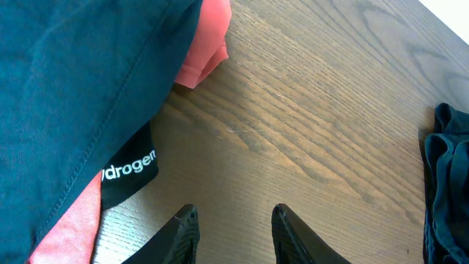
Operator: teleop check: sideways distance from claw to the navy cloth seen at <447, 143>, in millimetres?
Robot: 293 millimetres to the right
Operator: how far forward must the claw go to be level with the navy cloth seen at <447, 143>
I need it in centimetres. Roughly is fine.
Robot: 22 centimetres
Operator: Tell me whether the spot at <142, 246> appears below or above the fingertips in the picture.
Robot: below
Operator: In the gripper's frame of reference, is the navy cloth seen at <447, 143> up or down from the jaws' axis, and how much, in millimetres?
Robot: 85 millimetres down
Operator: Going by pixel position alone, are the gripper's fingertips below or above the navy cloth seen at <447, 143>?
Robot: below
